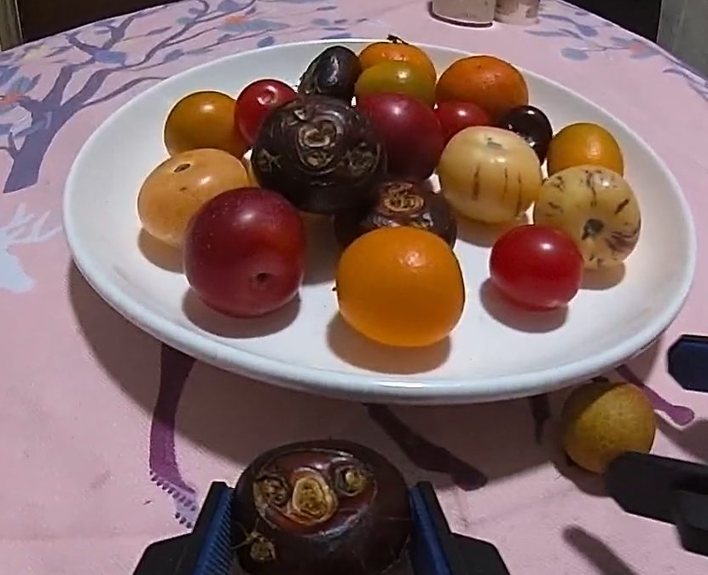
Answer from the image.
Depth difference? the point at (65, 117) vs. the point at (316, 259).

about 12.1 centimeters

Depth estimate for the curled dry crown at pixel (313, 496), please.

about 10.3 centimeters

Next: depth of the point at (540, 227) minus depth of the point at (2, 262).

about -3.0 centimeters

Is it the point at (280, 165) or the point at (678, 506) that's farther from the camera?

the point at (280, 165)

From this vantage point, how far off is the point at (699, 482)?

about 9.1 centimeters

